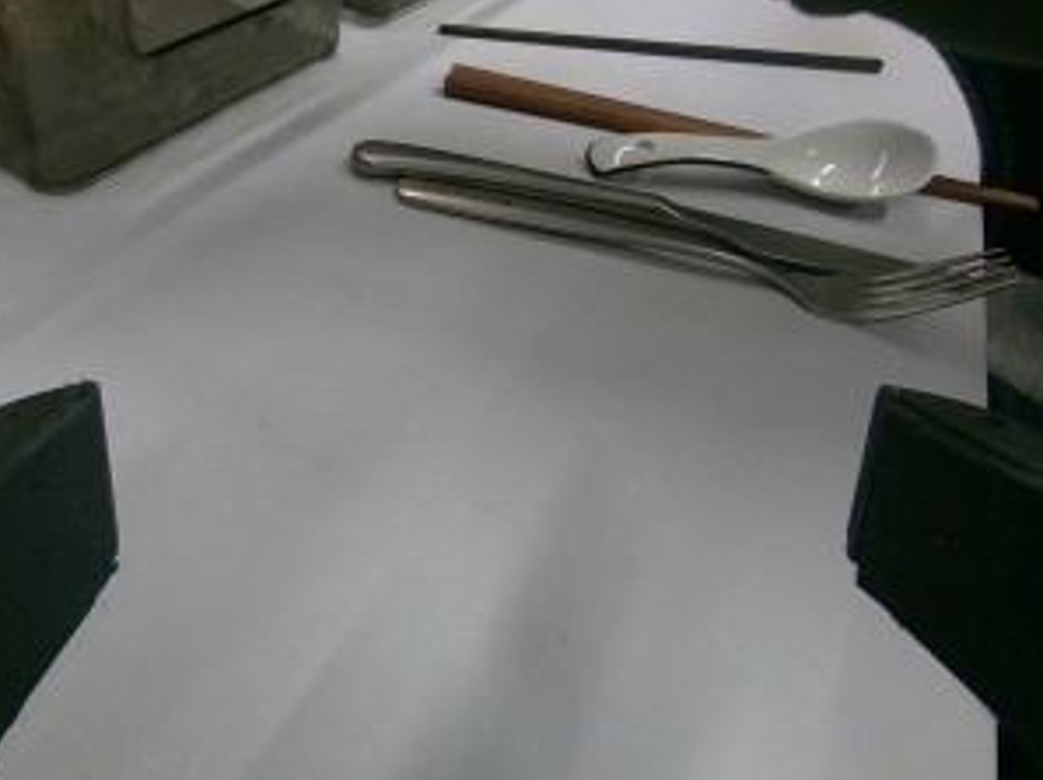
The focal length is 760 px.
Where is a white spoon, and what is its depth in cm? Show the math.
Location: (810, 155)
Opposite edges: (586, 160), (936, 160)
Apparent span = 936 - 586 = 350 px
Real span ≈ 13.4 cm
Distance = focal length × real span / apparent span = 760 × 13.4 / 350 = 29.1 cm
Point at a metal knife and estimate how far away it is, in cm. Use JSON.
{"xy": [547, 187], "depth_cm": 26.1}
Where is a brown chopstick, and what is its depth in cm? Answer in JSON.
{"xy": [579, 106], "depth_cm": 30.9}
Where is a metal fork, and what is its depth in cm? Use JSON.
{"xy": [757, 264], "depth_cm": 25.0}
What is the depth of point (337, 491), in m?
0.171
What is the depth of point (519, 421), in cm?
19.4
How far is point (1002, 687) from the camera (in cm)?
6.8
